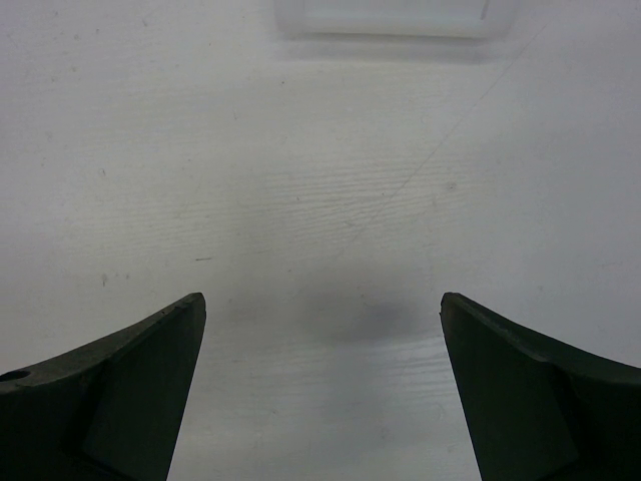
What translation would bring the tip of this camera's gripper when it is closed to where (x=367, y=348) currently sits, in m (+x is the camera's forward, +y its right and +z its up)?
(0.078, 0.024, -0.040)

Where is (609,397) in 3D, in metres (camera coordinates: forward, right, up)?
(0.061, 0.044, -0.024)

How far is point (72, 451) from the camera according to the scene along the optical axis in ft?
0.232

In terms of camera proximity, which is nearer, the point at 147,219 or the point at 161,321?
the point at 161,321

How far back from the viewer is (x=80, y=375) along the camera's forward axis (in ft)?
0.245

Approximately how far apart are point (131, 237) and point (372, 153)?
0.152 metres

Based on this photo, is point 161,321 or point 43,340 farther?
point 43,340

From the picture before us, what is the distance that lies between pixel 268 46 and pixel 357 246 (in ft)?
0.423

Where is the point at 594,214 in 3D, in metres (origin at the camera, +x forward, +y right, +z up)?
(0.220, 0.150, 0.018)

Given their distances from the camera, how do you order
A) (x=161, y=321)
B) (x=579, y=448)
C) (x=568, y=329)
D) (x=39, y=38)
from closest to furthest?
(x=579, y=448), (x=161, y=321), (x=568, y=329), (x=39, y=38)

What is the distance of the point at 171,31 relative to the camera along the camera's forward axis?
23.6cm

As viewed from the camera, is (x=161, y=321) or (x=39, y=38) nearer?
(x=161, y=321)

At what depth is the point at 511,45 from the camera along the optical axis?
0.223 meters

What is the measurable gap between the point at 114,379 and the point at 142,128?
0.637 ft

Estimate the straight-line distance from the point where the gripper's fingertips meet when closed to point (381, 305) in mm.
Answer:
85

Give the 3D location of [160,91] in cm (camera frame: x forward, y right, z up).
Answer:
(23.6, -10.2, 9.4)

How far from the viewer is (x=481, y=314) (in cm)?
11.6

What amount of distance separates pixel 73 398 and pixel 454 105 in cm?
22.2

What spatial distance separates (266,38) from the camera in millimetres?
232

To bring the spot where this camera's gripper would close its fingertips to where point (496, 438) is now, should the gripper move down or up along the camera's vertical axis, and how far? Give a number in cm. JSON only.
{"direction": "down", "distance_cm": 3.2}

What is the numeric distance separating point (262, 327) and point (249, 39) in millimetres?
170

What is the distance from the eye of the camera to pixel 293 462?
229mm

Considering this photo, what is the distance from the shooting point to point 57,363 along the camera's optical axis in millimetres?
83

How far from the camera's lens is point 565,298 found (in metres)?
0.221

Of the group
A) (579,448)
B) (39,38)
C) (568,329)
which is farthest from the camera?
(39,38)

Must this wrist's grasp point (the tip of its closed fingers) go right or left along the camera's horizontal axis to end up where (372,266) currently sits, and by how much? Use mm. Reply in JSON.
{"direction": "right", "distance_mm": 26}

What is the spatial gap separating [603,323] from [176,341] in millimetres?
225
